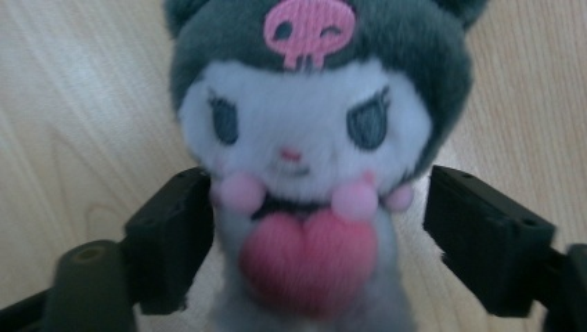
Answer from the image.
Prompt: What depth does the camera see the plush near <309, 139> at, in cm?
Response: 5.8

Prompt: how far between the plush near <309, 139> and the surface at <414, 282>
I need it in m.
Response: 0.094

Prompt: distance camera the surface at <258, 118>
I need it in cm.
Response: 5.8

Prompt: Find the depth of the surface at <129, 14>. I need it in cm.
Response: 10.4

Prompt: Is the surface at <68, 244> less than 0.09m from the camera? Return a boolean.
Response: False

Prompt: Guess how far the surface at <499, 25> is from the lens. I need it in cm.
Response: 10.4

